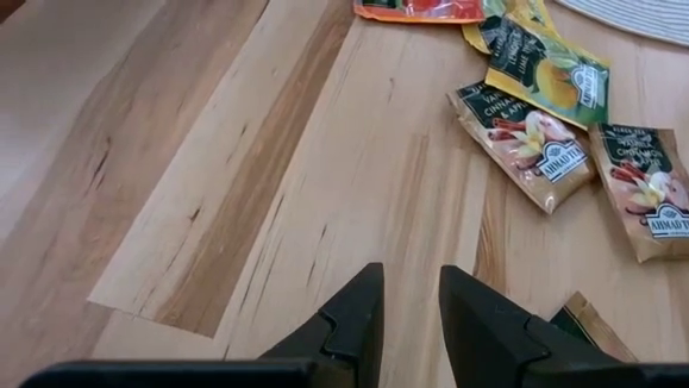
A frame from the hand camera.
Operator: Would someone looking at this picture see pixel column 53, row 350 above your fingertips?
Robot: no
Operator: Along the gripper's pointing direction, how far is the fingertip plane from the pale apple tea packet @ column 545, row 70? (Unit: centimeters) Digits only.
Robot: 12.9
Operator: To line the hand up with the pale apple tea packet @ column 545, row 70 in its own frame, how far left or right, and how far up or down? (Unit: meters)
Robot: right 0.078 and up 0.059
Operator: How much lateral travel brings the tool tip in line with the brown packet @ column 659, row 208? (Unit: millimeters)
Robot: right 125
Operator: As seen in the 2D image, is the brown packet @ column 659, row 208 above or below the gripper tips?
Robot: above
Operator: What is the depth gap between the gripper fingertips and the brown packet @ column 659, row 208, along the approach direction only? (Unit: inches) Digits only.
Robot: 3.2
